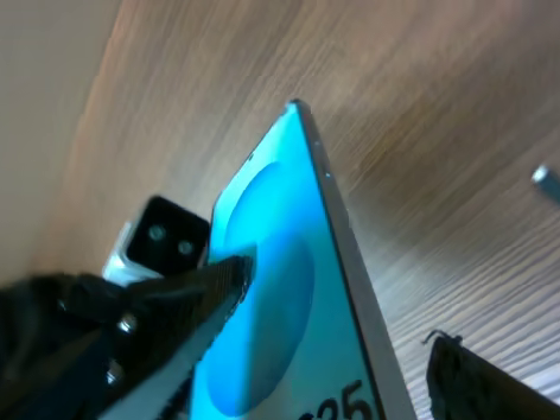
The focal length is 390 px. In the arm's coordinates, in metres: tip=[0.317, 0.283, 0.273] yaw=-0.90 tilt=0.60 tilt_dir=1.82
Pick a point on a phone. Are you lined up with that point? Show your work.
Phone: pixel (285, 273)
Where the gripper would land, going straight down: (273, 349)
Error right in the picture: about -0.006 m, ignoring height (the point only appears right of the landing spot because of the viewpoint)
Error up in the picture: about 0.015 m
Picture right, in the arm's axes = (cos(yaw), sin(yaw)) = (cos(-0.90), sin(-0.90)) = (0.622, -0.783)
Picture up, in the arm's axes = (-sin(yaw), cos(yaw)) = (0.783, 0.622)
Move = error right * picture right + error up * picture up = -0.006 * (0.622, -0.783) + 0.015 * (0.783, 0.622) = (0.008, 0.014) m
Target = tip + move = (0.317, 0.283) + (0.008, 0.014) = (0.325, 0.297) m
Distance to move = sqrt(0.008^2 + 0.014^2) = 0.016 m
Lined up (within 0.02 m)? 0.016 < 0.02, so yes
